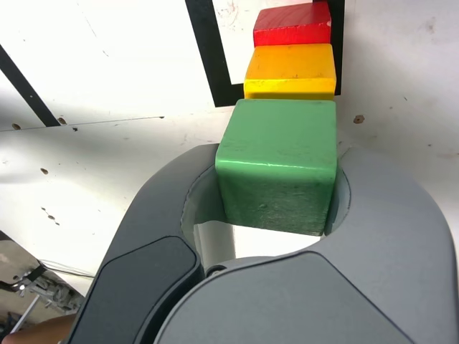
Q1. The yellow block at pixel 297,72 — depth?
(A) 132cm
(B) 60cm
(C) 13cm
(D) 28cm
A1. (C)

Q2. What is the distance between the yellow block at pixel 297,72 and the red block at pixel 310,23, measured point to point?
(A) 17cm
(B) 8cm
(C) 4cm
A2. (C)

